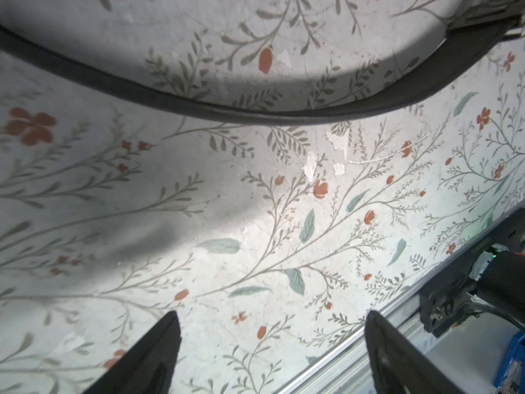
(1) Suppose the photo fades out column by column, beginning on the right. Is the belt @ [500, 20] gone before the middle of the picture?
A) yes
B) no
Solution: A
(2) If a rail moved the gripper sideways until it reached the belt @ [500, 20], would it carry the gripper left or right in the camera image?
A) right
B) left
Solution: A
